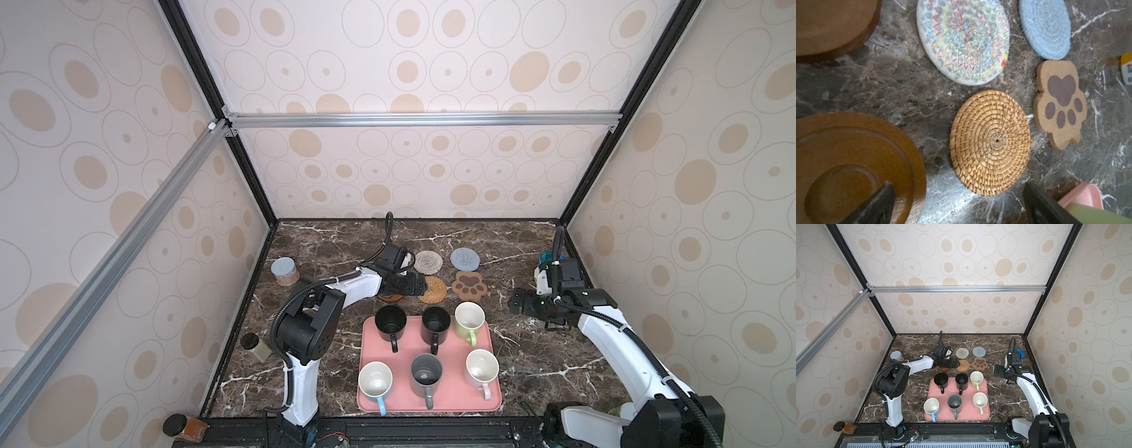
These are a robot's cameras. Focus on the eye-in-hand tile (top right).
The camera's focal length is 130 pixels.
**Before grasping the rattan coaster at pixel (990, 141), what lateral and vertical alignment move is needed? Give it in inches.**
1.4 inches to the right, 0.1 inches up

